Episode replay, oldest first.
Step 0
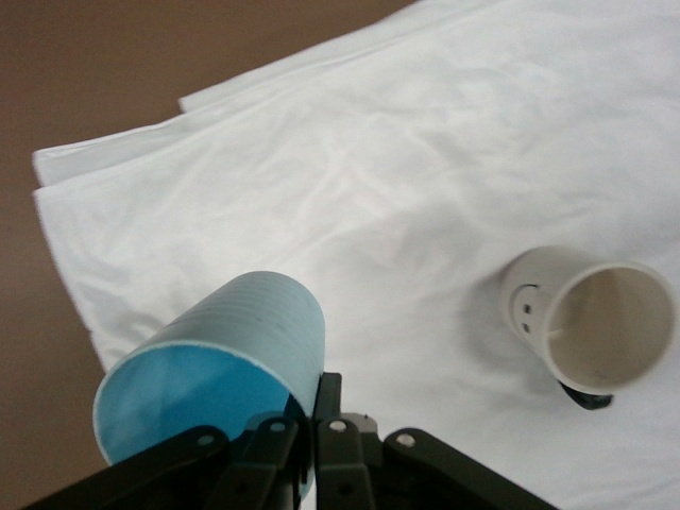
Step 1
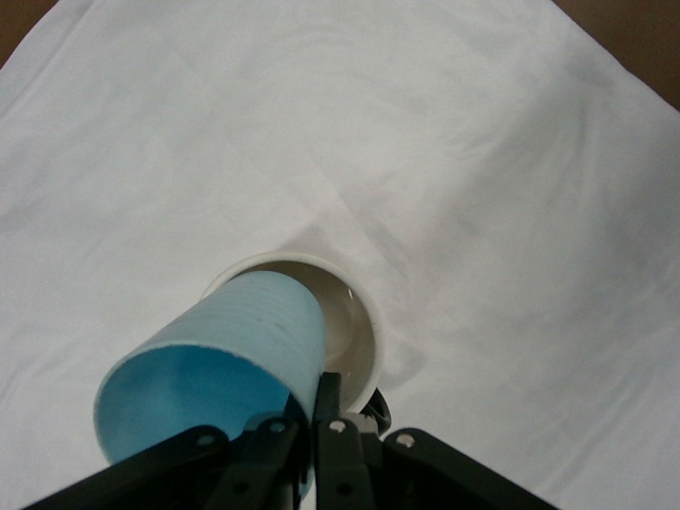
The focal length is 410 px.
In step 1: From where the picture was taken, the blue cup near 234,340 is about 12.8 cm away.
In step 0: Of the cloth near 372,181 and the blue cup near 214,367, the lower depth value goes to the blue cup.
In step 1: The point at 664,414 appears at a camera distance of 27.9 cm.
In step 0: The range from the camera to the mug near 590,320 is 34.4 cm.
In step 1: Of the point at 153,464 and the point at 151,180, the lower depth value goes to the point at 153,464.
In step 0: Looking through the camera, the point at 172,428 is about 16.8 cm away.
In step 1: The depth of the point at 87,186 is 27.6 cm.
